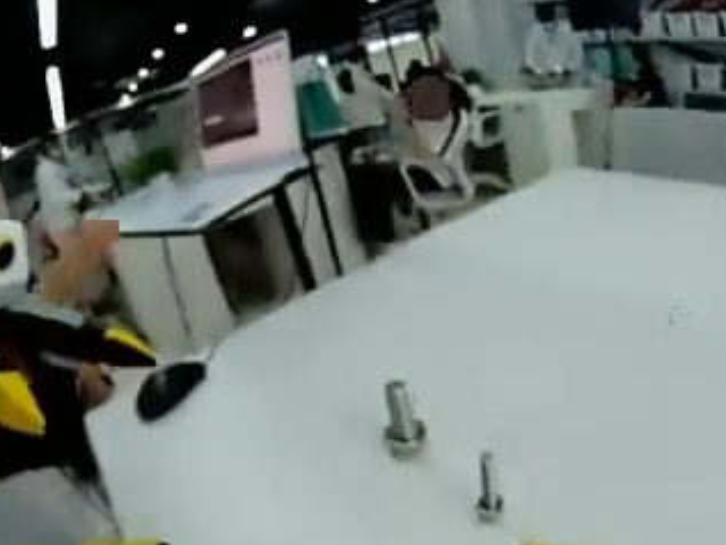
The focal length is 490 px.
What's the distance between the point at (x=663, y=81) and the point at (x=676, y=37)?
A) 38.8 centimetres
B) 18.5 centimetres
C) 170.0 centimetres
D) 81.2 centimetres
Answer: A
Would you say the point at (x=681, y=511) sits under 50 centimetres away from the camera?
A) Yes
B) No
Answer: A
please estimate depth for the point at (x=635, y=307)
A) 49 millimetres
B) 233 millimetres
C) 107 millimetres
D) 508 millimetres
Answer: D
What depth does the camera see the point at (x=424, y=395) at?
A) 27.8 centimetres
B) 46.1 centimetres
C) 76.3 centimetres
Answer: B
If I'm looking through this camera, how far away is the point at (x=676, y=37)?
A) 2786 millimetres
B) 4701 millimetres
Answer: A
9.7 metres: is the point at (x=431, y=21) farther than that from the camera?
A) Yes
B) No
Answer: B
